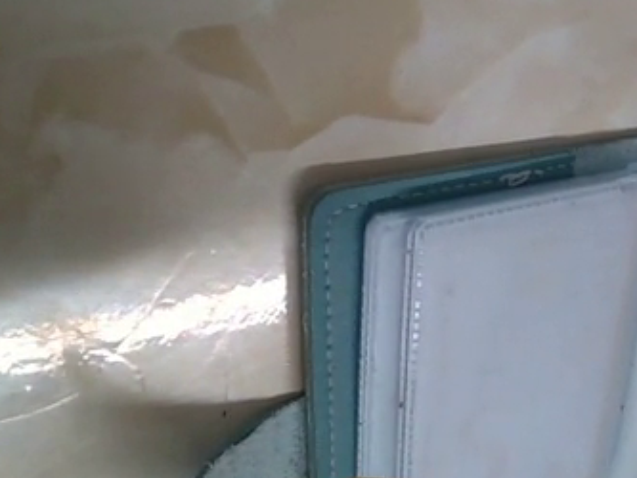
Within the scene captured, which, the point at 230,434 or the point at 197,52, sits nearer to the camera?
the point at 197,52

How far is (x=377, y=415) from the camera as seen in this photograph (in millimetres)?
142

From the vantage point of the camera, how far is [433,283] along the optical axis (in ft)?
0.44

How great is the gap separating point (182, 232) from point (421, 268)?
0.04m

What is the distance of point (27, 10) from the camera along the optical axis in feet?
0.33

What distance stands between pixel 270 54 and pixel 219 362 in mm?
53

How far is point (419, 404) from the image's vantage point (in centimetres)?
14.4

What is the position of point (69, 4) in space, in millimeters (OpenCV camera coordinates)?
(-32, -31, 101)

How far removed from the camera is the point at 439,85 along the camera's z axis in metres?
0.13

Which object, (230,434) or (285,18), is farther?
(230,434)

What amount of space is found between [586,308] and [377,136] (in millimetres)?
62

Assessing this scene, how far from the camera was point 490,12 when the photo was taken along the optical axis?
0.13 meters

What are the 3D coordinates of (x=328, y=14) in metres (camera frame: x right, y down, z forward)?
(0.002, -0.035, 0.116)

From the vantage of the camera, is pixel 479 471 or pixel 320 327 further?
pixel 479 471

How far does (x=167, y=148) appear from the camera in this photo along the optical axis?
0.11m

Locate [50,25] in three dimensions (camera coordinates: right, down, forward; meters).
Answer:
(-0.035, -0.028, 0.101)

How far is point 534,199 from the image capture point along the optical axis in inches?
5.31

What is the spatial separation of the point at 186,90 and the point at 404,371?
64mm

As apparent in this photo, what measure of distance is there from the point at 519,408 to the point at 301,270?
60mm

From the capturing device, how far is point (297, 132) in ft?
0.40

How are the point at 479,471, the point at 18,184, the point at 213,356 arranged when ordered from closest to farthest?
the point at 18,184 → the point at 213,356 → the point at 479,471

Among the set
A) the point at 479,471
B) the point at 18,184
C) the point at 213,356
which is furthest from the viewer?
the point at 479,471
